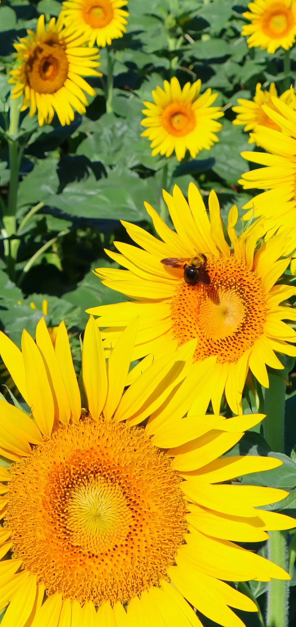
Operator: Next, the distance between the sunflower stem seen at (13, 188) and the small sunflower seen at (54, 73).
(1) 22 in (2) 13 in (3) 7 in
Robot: 3
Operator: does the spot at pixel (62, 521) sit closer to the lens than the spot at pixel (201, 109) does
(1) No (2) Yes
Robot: 2
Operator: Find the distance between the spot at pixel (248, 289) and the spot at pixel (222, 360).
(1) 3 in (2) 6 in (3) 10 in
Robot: 1
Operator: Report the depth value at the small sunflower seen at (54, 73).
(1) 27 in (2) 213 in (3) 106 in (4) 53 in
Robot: 4
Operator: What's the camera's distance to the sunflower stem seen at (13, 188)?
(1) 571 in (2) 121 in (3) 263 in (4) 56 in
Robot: 4
